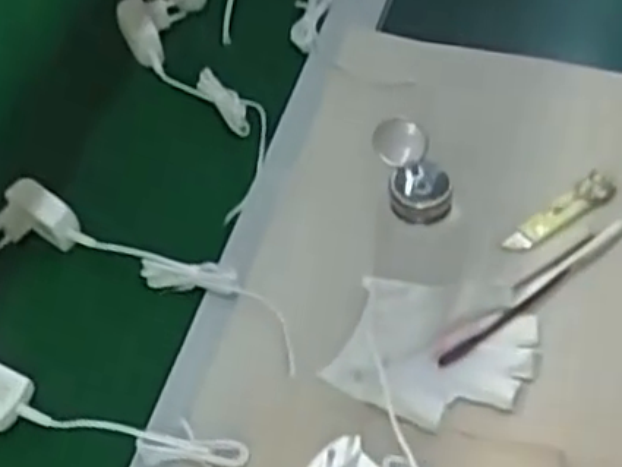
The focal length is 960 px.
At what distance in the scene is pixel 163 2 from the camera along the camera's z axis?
885 mm

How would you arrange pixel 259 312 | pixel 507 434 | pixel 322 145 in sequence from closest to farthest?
pixel 507 434 → pixel 259 312 → pixel 322 145

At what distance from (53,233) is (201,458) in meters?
0.23

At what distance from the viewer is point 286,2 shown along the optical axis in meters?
0.91

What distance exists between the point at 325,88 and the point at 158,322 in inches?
9.96

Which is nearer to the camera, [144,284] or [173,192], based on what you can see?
[144,284]

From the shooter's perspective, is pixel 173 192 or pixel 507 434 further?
pixel 173 192

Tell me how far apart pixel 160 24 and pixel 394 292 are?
388 millimetres

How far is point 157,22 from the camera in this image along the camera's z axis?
0.88 meters

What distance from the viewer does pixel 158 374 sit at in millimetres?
754

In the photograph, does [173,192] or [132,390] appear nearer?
[132,390]

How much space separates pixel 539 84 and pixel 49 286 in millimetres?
457

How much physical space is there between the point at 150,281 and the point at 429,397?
0.768ft

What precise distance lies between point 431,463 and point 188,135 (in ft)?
1.32

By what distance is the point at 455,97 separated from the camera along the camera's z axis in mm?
871

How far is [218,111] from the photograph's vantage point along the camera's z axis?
2.752ft

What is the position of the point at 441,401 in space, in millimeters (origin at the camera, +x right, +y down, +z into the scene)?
(87, 113, 648)

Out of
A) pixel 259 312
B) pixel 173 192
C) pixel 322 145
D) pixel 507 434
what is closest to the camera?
pixel 507 434

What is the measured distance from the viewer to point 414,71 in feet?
2.80

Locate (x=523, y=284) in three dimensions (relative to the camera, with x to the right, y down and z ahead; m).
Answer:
(0.156, 0.038, 0.706)

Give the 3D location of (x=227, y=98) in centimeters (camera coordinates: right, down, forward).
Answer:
(-7.1, -11.5, 82.2)

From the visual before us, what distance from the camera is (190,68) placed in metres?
0.86

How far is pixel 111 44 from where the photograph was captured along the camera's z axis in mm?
922
